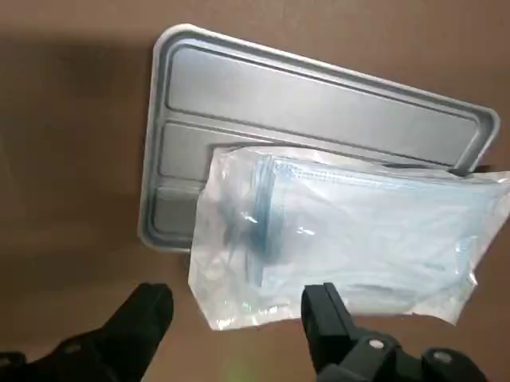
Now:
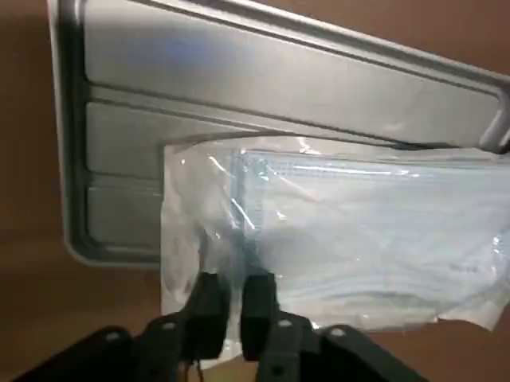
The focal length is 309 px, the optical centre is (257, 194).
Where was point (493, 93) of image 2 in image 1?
[472, 118]
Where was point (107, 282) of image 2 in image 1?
[161, 266]
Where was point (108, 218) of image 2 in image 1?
[170, 212]
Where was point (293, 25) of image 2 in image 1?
[320, 69]
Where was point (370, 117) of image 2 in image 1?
[376, 136]
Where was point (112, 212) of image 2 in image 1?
[173, 207]
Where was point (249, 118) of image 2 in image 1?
[284, 136]
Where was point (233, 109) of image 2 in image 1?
[272, 129]
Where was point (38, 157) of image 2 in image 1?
[124, 163]
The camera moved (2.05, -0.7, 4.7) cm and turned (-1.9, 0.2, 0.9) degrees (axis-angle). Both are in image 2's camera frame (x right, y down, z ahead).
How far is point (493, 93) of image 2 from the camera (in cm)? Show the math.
Match in image 1: (472, 118)
Lens distortion: small
Corrected for the turn = (472, 118) rotated by (1.9, -0.2, -0.9) degrees = (471, 104)
Shift in x = 471 - 493 = -22 px
Pixels from centre = 471 - 257 = 214 px
Depth = (focal length * move right - pixels from centre * move ahead) / shift = (309 * 2.05 - 214 * 4.7) / (-22) = (633.45 - 1005.8) / (-22) = -372.35 / (-22) = 16.9 cm
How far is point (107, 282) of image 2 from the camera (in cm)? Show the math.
Match in image 1: (161, 266)
Lens distortion: small
Corrected for the turn = (161, 266) rotated by (1.9, -0.2, -0.9) degrees = (162, 257)
Shift in x = 162 - 107 = 55 px
Pixels from centre = 162 - 257 = -95 px
Depth = (focal length * move right - pixels from centre * move ahead) / shift = (309 * 2.05 - (-95) * 4.7) / 55 = (633.45 - (-446.5)) / 55 = 1079.95 / 55 = 19.6 cm
